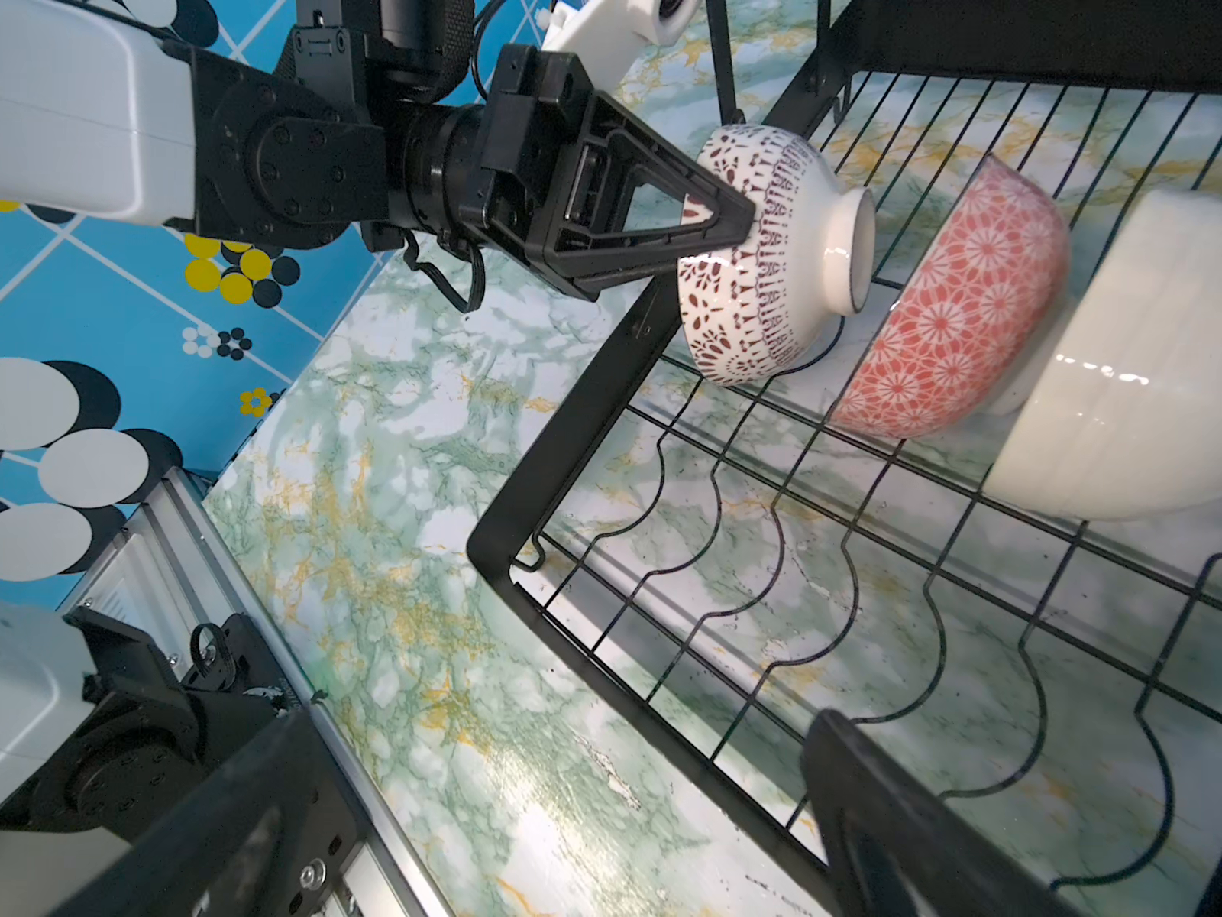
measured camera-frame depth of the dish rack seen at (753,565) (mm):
273
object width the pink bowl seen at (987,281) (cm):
5
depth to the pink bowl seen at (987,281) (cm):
18
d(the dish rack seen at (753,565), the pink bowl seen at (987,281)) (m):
0.15
